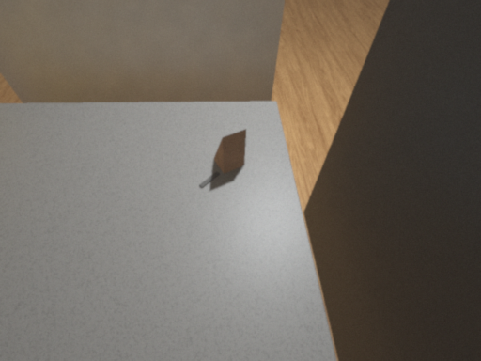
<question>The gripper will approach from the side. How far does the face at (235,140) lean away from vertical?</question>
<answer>0°</answer>
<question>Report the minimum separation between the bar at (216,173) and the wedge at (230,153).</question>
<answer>0.011 m</answer>
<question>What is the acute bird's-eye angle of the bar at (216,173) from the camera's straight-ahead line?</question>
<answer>40°</answer>
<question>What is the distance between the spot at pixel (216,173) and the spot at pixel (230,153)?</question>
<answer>0.076 m</answer>
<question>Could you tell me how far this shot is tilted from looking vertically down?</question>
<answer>39°</answer>
